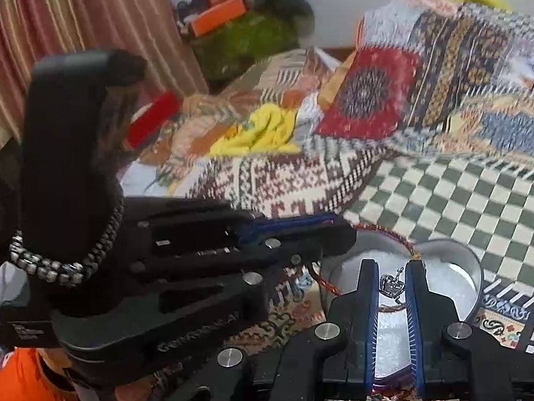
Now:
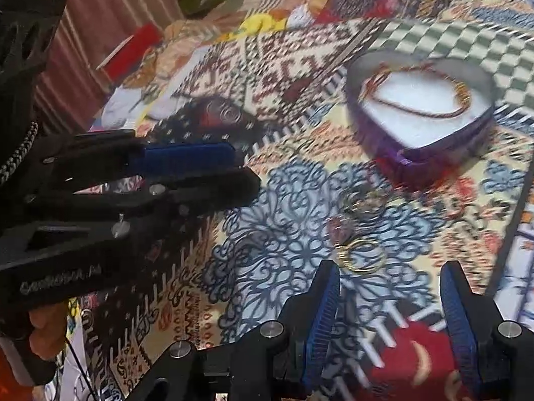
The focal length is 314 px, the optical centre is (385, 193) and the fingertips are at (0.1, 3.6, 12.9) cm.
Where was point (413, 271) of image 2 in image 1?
out of view
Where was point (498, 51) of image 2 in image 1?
[499, 201]
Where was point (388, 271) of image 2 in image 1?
out of view
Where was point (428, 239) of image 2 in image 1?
out of view
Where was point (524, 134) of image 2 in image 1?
[512, 320]
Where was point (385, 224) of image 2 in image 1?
out of view
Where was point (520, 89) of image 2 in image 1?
[518, 258]
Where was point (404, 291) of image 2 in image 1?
out of view
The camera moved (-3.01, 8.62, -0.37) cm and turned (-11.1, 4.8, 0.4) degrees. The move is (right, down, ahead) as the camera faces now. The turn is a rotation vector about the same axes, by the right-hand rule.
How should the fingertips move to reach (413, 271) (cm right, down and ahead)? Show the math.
Same point in image 1: out of view, so can't triangulate
Estimated depth ~ 14.3 cm
Right of the camera = (x - centre x) * depth / focal length = (413 - 385) * 14.3 / 314 = 1.3 cm
Down from the camera = (y - centre y) * depth / focal length = (271 - 193) * 14.3 / 314 = 3.6 cm
Offset = (right, down, depth) - fingertips = (1.3, 3.6, 14.3) - (0.1, 3.6, 12.9) = (1.2, 0.0, 1.4) cm
Between the fingers? maybe
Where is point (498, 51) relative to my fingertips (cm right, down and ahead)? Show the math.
Same point in image 1: (499, 201)
Lens distortion: too large to triangulate
Estimated depth ~ 24.7 cm
Right of the camera ~ 10.1 cm
Down from the camera ~ -12.7 cm
Offset = (right, down, depth) - fingertips = (10.1, -12.7, 24.7) - (0.1, 3.6, 12.9) = (10.0, -16.3, 11.8) cm
Between the fingers? no
